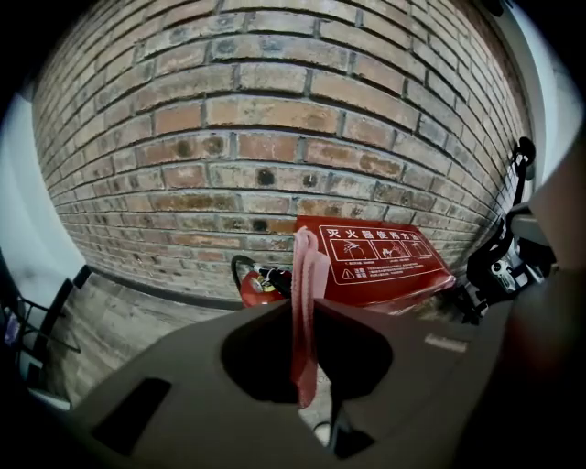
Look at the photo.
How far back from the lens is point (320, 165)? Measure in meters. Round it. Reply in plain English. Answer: I'd say 0.25 m.
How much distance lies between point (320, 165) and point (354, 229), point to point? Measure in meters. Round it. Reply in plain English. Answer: Close to 0.15 m.
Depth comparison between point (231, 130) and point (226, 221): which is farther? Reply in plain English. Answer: Point (226, 221) is deeper.
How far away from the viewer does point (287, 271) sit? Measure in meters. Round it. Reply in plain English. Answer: It's roughly 0.28 m from the lens.
